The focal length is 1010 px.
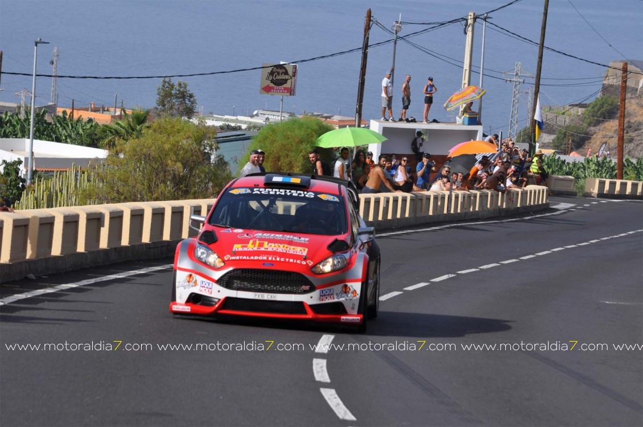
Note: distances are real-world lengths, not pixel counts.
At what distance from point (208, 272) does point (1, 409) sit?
11.6 feet

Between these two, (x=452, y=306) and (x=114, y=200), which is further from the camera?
(x=114, y=200)

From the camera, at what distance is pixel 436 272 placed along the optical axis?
1702 cm

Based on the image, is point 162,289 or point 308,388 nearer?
point 308,388

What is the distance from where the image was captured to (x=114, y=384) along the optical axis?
720cm

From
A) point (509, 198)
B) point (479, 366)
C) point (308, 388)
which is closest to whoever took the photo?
point (308, 388)

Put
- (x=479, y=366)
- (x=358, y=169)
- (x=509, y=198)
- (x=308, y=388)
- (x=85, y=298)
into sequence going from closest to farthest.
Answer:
(x=308, y=388) → (x=479, y=366) → (x=85, y=298) → (x=358, y=169) → (x=509, y=198)

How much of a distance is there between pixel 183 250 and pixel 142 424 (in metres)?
3.95

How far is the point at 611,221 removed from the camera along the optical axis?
114 ft

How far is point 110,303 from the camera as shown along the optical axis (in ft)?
36.0

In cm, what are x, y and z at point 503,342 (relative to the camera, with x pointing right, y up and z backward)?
(190, -135, -1051)

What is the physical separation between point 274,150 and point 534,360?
3824 cm

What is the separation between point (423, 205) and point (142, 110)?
4402 centimetres

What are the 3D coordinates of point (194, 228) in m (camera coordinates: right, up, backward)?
(-1.33, -0.16, -10.59)

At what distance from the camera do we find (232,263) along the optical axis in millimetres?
9594

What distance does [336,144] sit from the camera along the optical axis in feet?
83.6

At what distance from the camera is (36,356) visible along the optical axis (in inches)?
314

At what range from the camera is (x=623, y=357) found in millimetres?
10242

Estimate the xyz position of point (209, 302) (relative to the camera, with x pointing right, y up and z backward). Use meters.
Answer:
(-1.07, -0.85, -9.66)

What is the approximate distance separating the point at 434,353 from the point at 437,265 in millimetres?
8758

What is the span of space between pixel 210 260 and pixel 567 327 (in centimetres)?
466

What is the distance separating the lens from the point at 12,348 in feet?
27.0

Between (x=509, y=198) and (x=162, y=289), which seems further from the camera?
(x=509, y=198)
